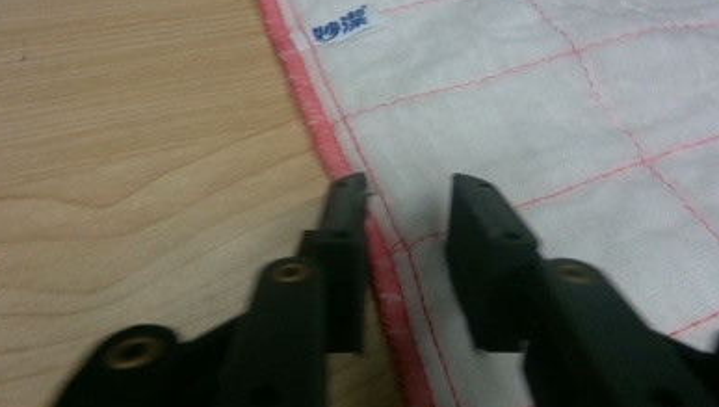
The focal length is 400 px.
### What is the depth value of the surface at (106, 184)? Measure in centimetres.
12.0

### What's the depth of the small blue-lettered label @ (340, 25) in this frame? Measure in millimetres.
155

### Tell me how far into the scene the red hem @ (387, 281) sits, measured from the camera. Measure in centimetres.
10.4

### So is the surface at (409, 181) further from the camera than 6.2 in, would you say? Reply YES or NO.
NO

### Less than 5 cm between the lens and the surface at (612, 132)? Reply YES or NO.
NO

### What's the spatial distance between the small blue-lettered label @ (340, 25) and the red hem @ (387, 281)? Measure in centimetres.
10.3

